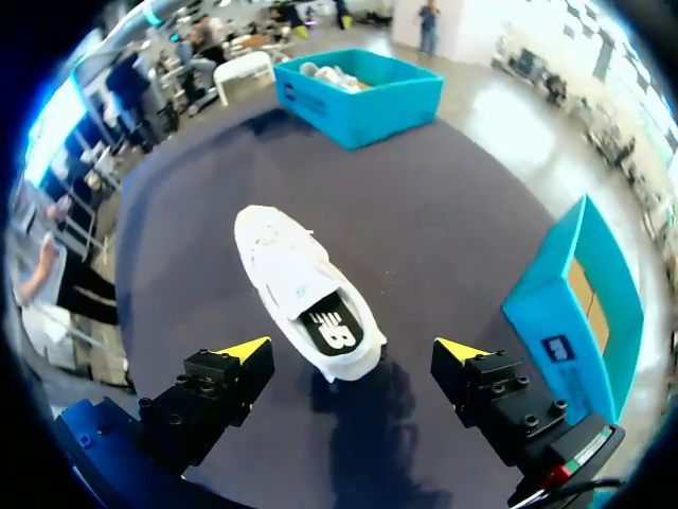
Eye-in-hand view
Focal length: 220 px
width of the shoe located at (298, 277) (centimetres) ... 8.7
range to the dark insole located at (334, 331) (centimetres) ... 25.2
